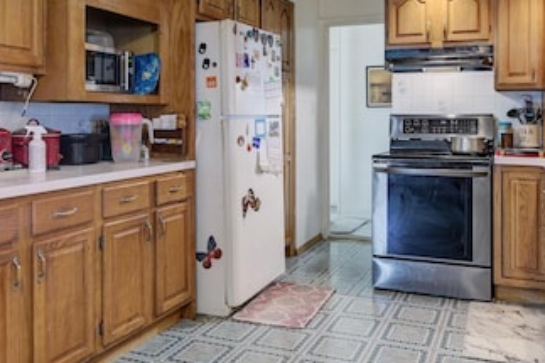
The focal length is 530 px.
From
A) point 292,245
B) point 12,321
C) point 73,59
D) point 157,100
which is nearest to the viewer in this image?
point 12,321

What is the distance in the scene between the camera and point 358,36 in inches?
225

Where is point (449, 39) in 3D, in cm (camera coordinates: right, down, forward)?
(129, -103, 369)

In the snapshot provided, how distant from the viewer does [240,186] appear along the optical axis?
124 inches

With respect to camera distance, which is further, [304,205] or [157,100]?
[304,205]

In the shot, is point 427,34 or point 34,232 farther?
point 427,34

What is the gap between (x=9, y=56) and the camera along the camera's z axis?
2393mm

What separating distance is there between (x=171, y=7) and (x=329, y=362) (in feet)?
7.13

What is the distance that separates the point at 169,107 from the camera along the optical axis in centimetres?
321

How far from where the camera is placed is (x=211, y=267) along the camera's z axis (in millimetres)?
3215

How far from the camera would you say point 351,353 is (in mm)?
2689

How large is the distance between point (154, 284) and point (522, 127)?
2742 mm

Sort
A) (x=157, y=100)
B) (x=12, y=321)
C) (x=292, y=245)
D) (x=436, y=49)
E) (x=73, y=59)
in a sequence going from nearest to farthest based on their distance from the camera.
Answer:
(x=12, y=321) → (x=73, y=59) → (x=157, y=100) → (x=436, y=49) → (x=292, y=245)

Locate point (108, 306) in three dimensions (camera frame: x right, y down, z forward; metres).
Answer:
(-0.76, 0.58, 2.56)

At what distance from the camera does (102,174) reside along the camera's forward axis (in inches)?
96.2

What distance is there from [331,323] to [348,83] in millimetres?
3365

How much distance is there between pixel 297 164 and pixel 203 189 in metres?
1.49

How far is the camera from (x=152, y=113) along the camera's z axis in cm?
326

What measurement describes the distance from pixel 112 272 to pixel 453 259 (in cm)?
212

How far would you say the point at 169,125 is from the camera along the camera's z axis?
125 inches

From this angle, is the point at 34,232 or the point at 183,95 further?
the point at 183,95

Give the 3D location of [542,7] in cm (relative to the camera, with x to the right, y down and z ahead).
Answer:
(185, -119, 341)

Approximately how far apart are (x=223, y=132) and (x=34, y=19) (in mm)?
1135
